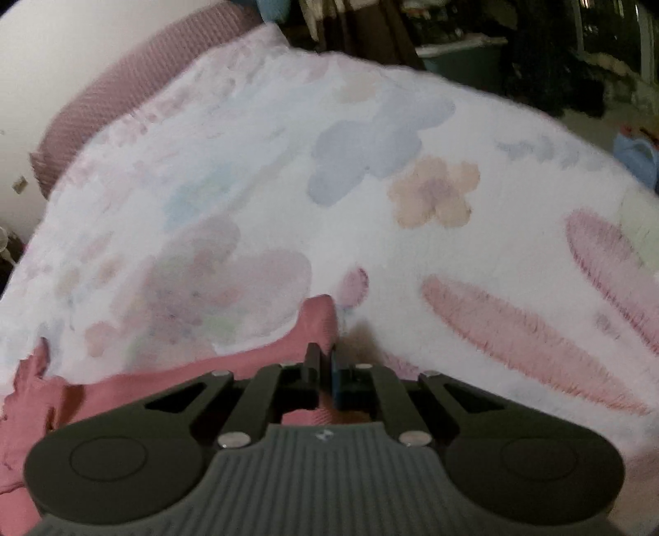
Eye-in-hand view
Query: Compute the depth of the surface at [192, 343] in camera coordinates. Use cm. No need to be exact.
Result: approx. 22 cm
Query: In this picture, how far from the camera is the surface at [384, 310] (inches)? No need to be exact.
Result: approx. 7 in
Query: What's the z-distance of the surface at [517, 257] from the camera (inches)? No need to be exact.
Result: approx. 6 in
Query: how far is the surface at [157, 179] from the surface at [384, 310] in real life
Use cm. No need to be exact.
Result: approx. 53 cm
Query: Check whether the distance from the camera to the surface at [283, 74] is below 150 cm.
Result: yes
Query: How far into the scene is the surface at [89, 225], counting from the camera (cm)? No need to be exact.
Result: approx. 57 cm
